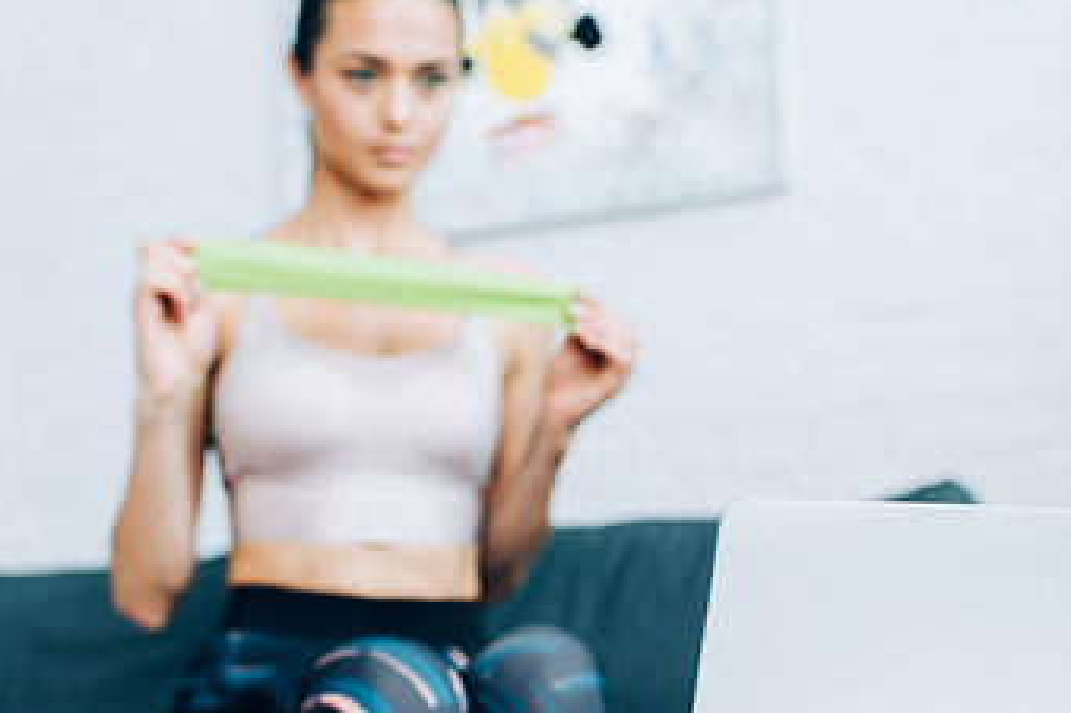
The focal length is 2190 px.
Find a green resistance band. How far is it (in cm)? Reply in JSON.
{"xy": [378, 280], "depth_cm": 178.9}
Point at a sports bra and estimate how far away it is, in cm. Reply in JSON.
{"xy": [356, 435], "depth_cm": 187.1}
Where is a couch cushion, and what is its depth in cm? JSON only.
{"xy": [4, 673], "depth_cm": 242.9}
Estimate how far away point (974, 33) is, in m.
2.376
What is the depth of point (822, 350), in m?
2.439
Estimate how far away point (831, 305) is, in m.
2.438
